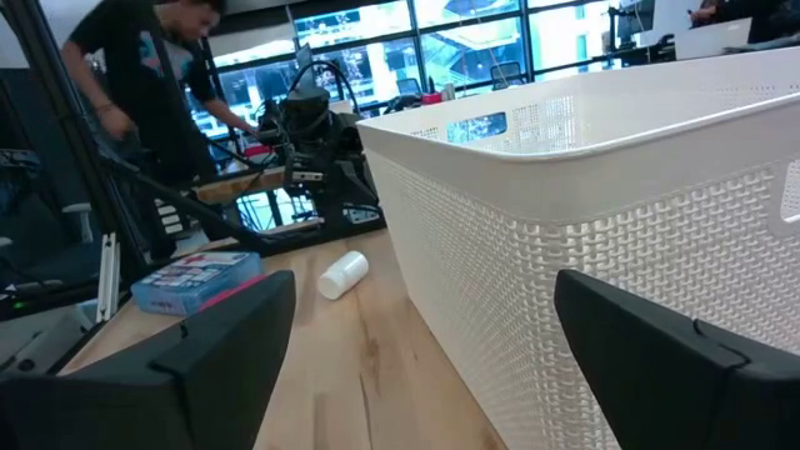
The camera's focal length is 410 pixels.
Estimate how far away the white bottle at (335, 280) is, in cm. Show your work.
Actual span ≈ 8.0 cm
Edge pixels: (320, 293), (365, 257)
Span in pixels = √((365 - 320)² + (293 - 257)²) = 58 px
Distance from the camera = focal length · actual span / span in pixels = 410 · 8.0 / 58 = 56.6 cm
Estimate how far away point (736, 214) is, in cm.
15.5
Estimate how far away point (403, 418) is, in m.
0.322
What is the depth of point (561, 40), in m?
4.170
